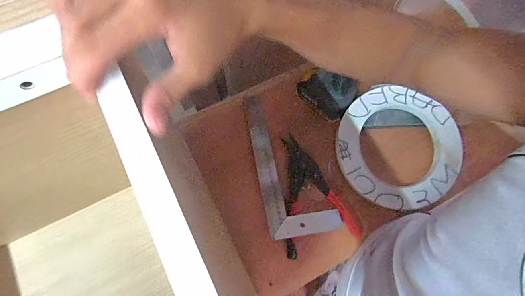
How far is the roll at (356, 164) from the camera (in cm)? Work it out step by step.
Edge pixels: (335, 146), (463, 146)
Physical size ≈ 25.3 cm
Size in pixels = 463 − 335 = 128 px
Focal length ≈ 300 px
Distance = focal length × physical size ÷ size in pixels = 300 × 25.3 ÷ 128 = 59.3 cm
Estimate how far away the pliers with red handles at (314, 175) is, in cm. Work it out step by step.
Edge pixels: (282, 139), (359, 240)
Physical size ≈ 24.4 cm
Size in pixels = √((359 − 282)² + (240 − 139)²) = 127 px
Distance = focal length × physical size ÷ size in pixels = 300 × 24.4 ÷ 127 = 57.6 cm
